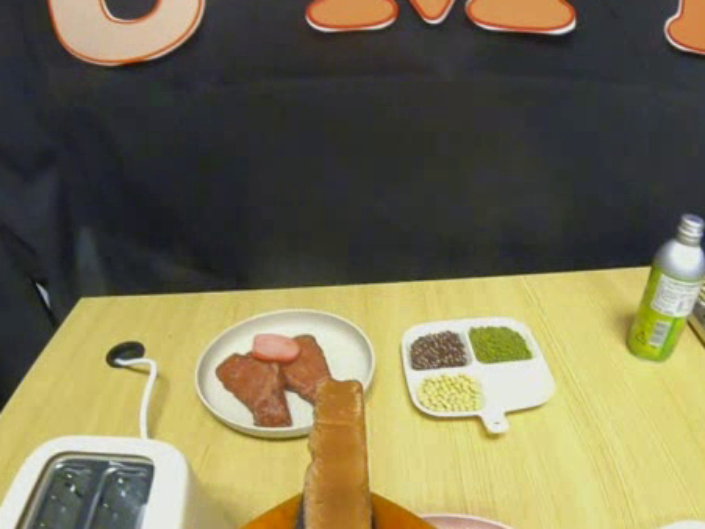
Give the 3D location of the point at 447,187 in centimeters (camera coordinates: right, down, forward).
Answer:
(14.6, -13.7, 77.1)

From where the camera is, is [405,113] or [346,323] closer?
[346,323]

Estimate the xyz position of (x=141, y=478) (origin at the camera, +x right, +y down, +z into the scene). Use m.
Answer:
(-0.130, 0.149, 0.270)

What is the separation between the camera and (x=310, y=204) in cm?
81.0

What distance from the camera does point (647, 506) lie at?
367 millimetres

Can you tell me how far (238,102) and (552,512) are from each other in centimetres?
72.5

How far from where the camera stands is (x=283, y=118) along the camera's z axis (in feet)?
2.42

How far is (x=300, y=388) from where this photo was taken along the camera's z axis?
0.54m

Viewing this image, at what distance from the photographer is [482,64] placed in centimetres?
65.7

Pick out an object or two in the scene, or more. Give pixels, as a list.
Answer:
- bread slice (336, 489)

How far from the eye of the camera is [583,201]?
0.76 m

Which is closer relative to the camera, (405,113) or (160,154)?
(405,113)

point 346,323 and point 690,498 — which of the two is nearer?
point 690,498

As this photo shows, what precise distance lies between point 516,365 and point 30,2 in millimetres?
973

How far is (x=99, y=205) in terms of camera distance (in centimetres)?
87.2

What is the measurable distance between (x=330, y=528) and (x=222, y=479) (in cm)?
39.4

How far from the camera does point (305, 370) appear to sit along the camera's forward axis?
56.0 cm

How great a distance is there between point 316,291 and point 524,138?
40.8 centimetres
